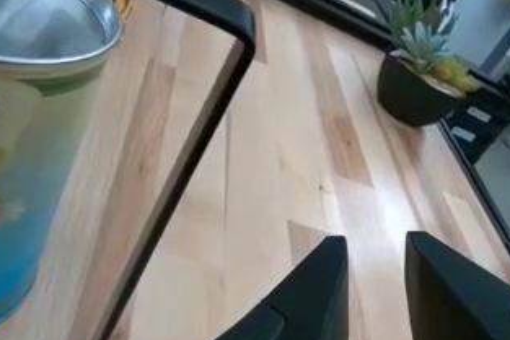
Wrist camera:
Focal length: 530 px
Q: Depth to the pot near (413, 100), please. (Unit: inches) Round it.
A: Somewhere near 23 inches.
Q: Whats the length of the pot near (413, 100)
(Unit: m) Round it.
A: Around 0.09 metres, longest side.
